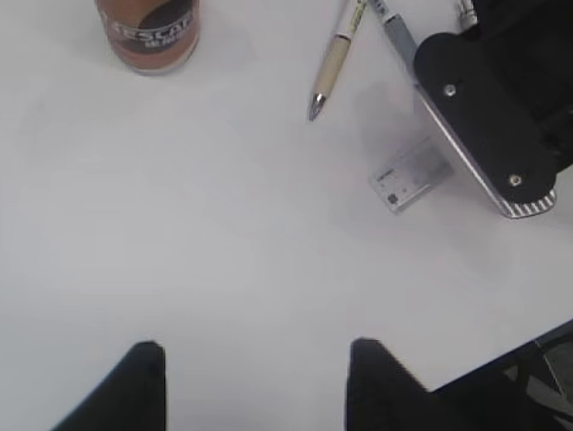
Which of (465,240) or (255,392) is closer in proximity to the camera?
(255,392)

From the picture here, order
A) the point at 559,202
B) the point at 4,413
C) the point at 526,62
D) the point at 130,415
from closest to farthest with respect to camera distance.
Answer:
the point at 130,415
the point at 526,62
the point at 4,413
the point at 559,202

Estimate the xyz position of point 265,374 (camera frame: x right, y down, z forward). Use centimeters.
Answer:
(-1.3, 9.7, 37.9)

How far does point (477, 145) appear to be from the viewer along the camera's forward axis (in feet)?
0.91

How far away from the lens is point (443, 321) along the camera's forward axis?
1.307 feet

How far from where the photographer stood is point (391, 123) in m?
0.41

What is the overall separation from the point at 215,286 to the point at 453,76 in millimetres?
189

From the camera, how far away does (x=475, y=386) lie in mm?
423

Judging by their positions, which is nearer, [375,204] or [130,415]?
[130,415]

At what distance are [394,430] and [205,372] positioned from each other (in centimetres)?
30.0

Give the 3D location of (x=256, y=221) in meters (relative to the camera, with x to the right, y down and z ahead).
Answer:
(-0.019, 0.004, 0.391)

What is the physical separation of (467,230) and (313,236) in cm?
10.0

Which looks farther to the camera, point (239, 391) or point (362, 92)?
point (362, 92)

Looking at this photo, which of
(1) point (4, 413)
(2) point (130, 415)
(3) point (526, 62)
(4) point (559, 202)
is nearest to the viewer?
(2) point (130, 415)

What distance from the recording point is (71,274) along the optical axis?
37.1cm

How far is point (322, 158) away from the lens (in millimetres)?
402

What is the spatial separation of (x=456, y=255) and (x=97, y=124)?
0.794ft

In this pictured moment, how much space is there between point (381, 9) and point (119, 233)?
221 mm

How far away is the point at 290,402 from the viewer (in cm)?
37.9

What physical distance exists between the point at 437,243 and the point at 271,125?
0.425ft

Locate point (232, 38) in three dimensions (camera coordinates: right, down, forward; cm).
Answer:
(-3.5, -11.5, 40.5)

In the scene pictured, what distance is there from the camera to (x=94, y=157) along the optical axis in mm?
382

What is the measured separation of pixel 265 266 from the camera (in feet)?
1.27
